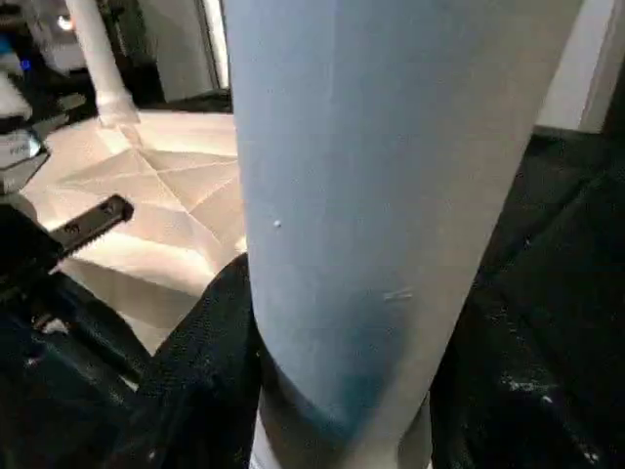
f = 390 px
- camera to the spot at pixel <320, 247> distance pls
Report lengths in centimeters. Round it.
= 5
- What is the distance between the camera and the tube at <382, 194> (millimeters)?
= 46
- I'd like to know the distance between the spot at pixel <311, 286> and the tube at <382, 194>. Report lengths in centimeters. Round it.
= 2
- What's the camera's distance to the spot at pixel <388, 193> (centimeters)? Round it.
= 5
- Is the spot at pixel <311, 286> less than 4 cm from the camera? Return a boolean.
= False
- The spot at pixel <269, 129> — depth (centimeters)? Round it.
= 5
